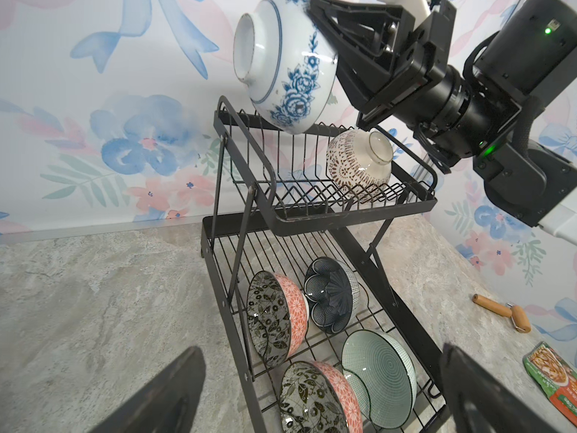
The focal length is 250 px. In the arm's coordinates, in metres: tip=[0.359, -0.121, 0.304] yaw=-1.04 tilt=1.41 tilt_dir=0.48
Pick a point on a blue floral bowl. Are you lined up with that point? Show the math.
Blue floral bowl: pixel (284, 55)
Spot straight below the gripper: below the image
Gap right in the image ≈ -0.053 m
Gap up in the image ≈ 0.173 m
Image right, in the arm's axes = (cos(yaw), sin(yaw)) = (cos(-1.04), sin(-1.04)) = (0.506, -0.862)
Image up, in the arm's axes = (-sin(yaw), cos(yaw)) = (0.862, 0.506)
Move = gap right · image right + gap up · image up = -0.053 · (0.506, -0.862) + 0.173 · (0.862, 0.506) = (0.122, 0.133) m
Target = tip + move = (0.359, -0.121) + (0.122, 0.133) = (0.481, 0.012) m
Distance to move = √(0.122² + 0.133²) = 0.180 m
Lined up (within 0.02 m)? 0.180 ≥ 0.02, so no
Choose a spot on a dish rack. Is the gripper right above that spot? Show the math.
Dish rack: pixel (289, 228)
Spot straight below the gripper: below the image
Gap right in the image ≈ -0.016 m
Gap up in the image ≈ 0.122 m
Image right, in the arm's axes = (cos(yaw), sin(yaw)) = (cos(-1.04), sin(-1.04)) = (0.506, -0.862)
Image up, in the arm's axes = (-sin(yaw), cos(yaw)) = (0.862, 0.506)
Move = gap right · image right + gap up · image up = -0.016 · (0.506, -0.862) + 0.122 · (0.862, 0.506) = (0.097, 0.076) m
Target = tip + move = (0.359, -0.121) + (0.097, 0.076) = (0.456, -0.045) m
Distance to move = √(0.097² + 0.076²) = 0.123 m
Lined up (within 0.02 m)? 0.123 ≥ 0.02, so no
